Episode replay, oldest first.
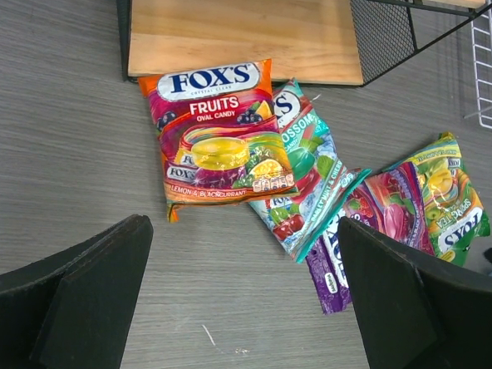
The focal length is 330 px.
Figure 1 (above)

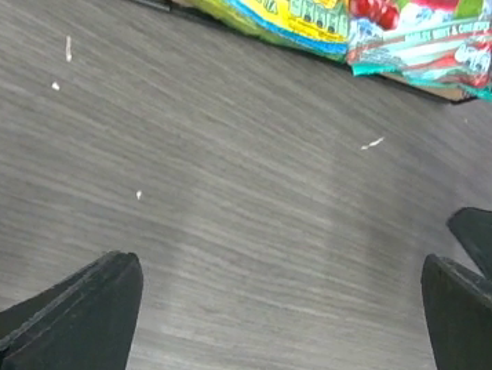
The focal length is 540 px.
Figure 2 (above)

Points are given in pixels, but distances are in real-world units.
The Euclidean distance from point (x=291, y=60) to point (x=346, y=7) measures 4.2 cm.
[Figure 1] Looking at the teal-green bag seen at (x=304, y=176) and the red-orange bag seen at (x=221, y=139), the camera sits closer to the red-orange bag.
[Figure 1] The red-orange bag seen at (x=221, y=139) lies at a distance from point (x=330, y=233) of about 16.1 cm.
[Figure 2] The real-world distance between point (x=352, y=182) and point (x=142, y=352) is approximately 15.6 cm.
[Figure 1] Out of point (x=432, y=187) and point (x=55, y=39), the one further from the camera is point (x=432, y=187).
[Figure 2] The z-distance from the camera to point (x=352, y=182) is 31.8 cm.
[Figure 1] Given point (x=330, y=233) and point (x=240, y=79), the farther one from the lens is point (x=330, y=233).
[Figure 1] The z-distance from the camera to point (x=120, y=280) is 11.4 cm.
